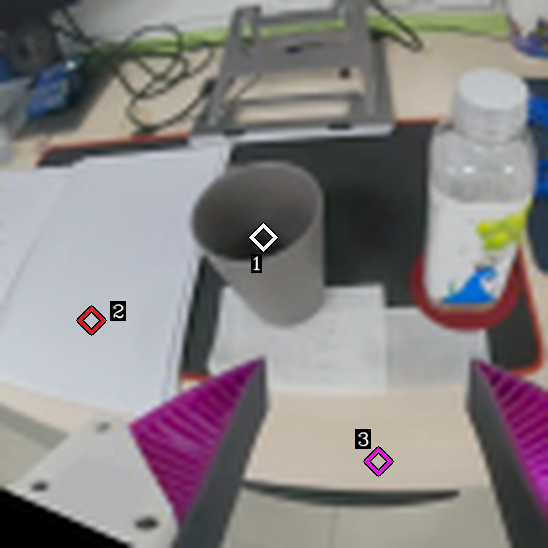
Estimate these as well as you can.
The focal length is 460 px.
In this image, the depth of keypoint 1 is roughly 35.0 cm.
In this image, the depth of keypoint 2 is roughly 38.4 cm.
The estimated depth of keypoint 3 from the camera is 27.6 cm.
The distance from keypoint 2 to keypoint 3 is 26.2 cm.
